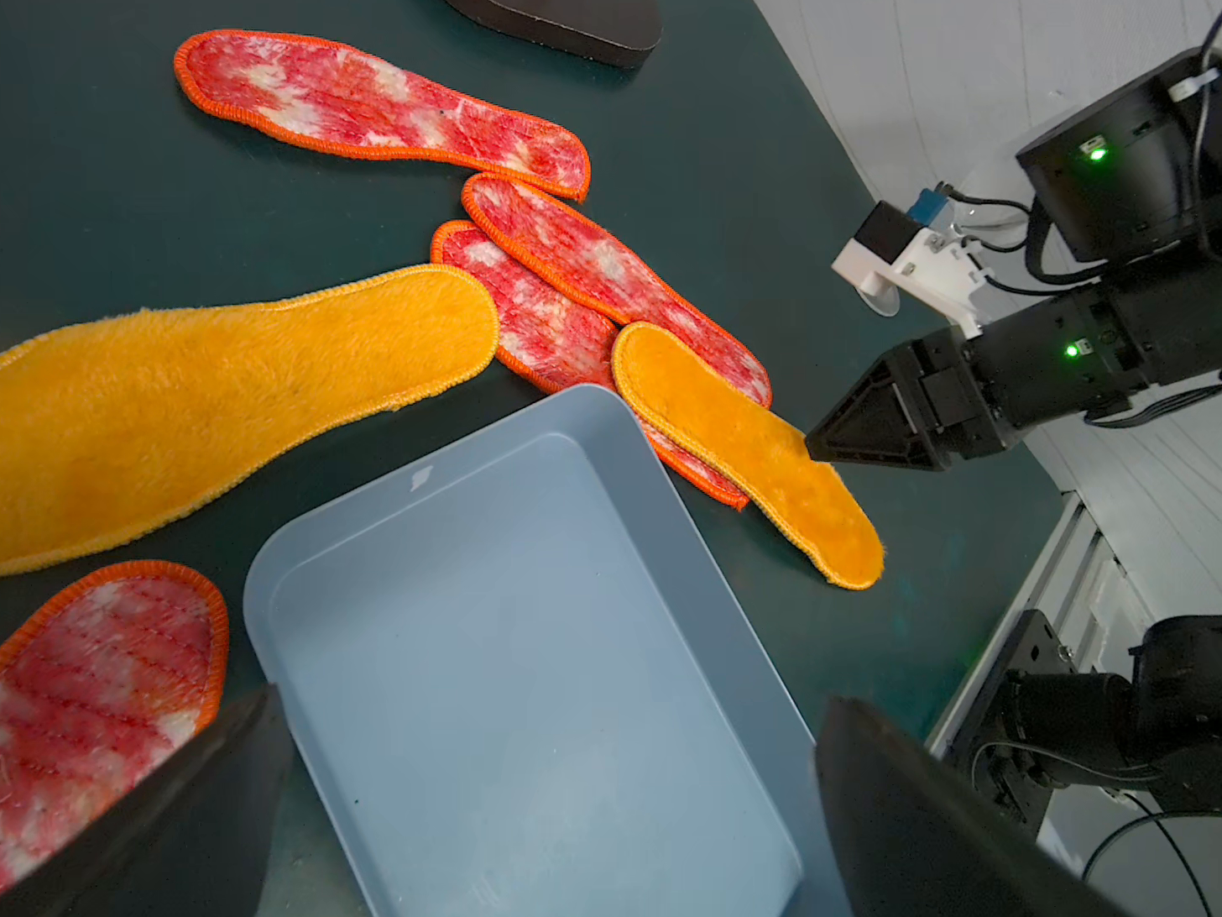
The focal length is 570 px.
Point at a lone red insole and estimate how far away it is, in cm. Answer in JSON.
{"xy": [47, 734], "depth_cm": 17.1}
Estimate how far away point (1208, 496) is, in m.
0.52
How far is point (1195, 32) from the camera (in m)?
0.45
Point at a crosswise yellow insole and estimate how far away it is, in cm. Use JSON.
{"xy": [152, 421], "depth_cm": 21.3}
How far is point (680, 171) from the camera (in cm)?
45.5
